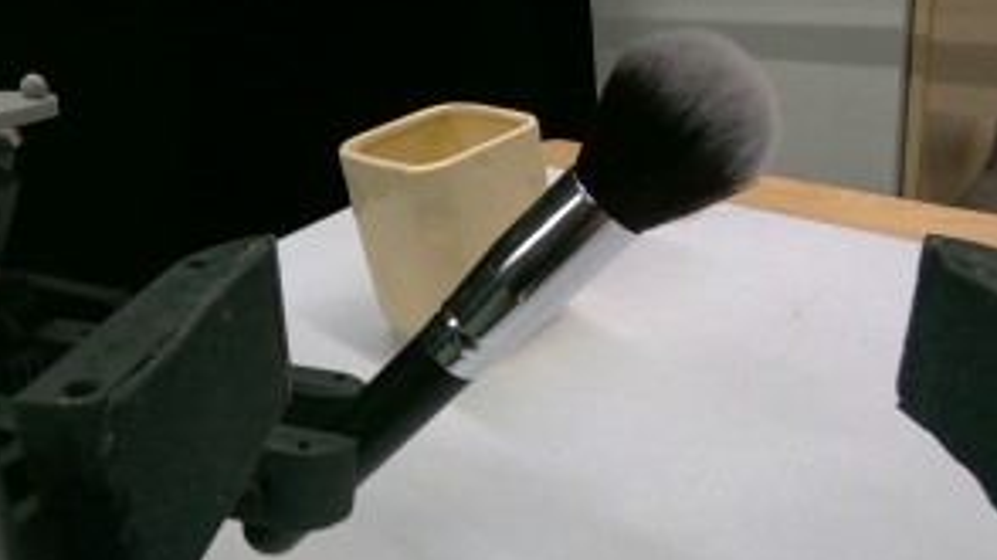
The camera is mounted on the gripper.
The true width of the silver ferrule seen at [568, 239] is 1.8 centimetres.
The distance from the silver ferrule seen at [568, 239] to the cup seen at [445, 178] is 18.5 centimetres.
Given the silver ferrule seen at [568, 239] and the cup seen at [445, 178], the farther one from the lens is the cup.
